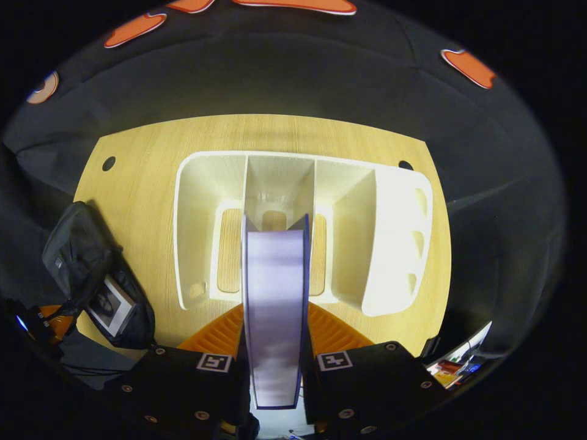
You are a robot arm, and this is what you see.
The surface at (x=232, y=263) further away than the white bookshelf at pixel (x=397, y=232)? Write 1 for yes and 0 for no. 1
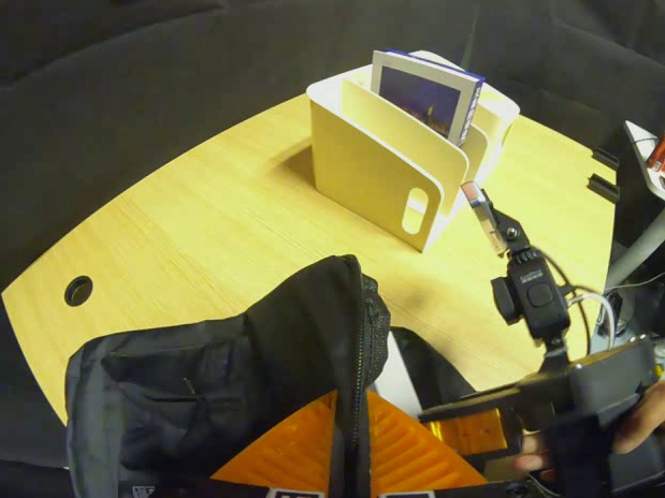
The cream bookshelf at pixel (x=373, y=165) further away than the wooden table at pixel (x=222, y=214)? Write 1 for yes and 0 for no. 0
